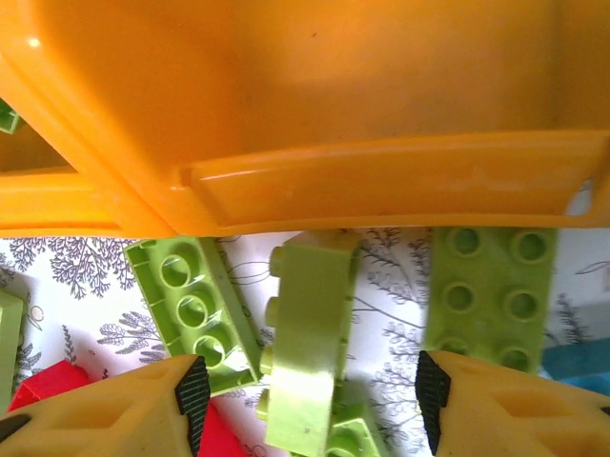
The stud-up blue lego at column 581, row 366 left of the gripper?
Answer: No.
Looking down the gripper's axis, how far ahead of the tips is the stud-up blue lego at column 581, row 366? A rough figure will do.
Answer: 0.01 m.
